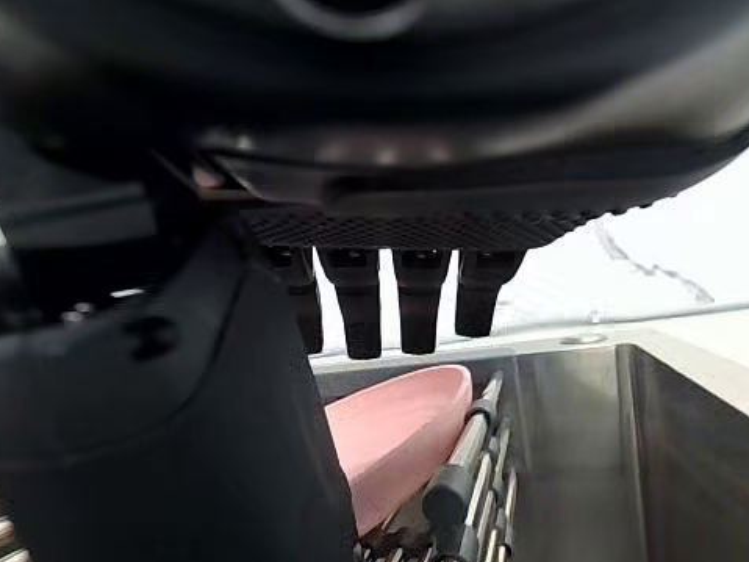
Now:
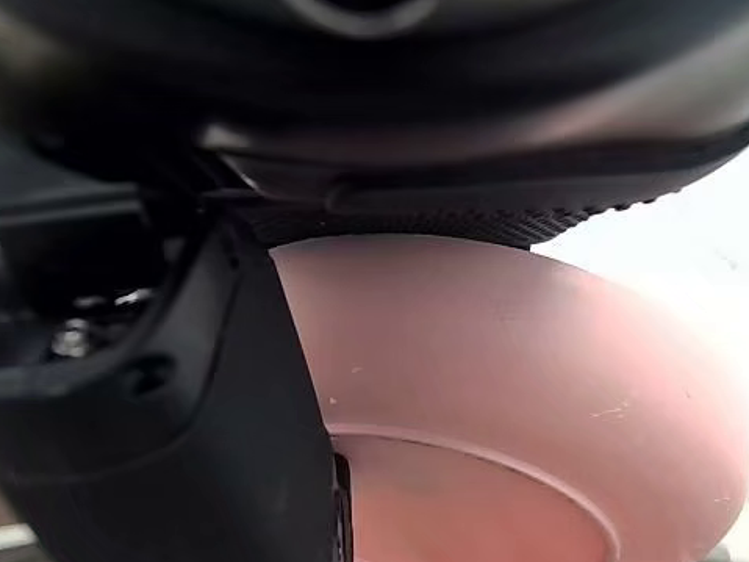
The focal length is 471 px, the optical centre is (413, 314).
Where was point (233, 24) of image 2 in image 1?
on the gripper
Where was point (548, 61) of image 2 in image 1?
on the gripper
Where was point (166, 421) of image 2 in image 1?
on the gripper
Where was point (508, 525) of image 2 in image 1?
hidden
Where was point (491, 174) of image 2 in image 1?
on the gripper
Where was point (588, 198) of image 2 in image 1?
on the gripper
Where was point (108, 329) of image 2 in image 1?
on the gripper
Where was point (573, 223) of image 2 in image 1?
on the gripper
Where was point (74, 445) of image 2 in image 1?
on the gripper
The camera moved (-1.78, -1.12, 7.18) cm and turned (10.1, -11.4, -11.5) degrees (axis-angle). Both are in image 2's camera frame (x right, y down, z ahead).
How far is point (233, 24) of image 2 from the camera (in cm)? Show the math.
Match in image 1: it moves with the camera, so can't triangulate
Depth by eye ≈ 4.2 cm
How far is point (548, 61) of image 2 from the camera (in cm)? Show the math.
Match in image 1: it moves with the camera, so can't triangulate
Depth by eye ≈ 4.5 cm
